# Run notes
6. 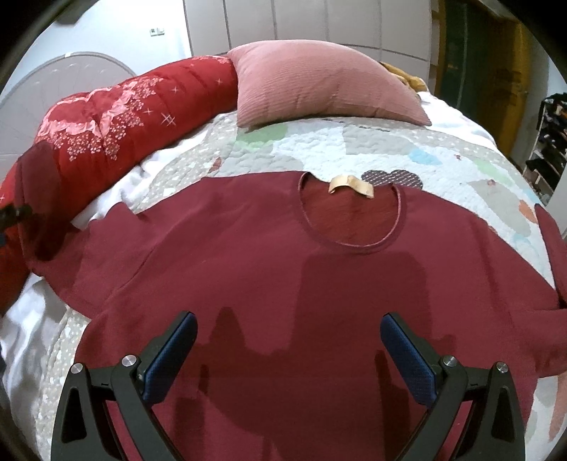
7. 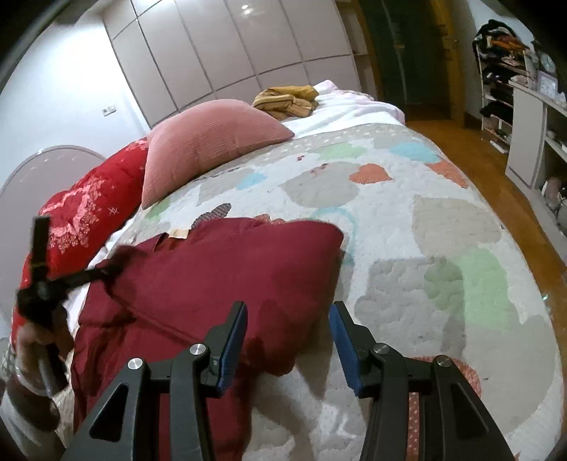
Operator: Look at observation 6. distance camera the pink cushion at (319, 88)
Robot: 28.9 cm.
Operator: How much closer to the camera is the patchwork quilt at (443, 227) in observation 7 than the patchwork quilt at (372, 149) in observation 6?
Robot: 7.6 cm.
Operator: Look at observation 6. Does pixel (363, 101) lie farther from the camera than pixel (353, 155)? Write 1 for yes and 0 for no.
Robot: 1
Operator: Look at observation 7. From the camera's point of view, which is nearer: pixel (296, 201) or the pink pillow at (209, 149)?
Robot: Pixel (296, 201).
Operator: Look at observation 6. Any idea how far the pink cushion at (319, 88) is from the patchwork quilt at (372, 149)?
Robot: 14.4 cm.
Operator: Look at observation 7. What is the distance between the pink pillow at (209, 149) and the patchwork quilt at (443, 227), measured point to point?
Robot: 49.4 cm.
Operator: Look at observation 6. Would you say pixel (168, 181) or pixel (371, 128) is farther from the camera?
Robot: Pixel (371, 128).
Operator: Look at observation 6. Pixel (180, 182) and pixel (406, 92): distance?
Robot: 47.3 cm.
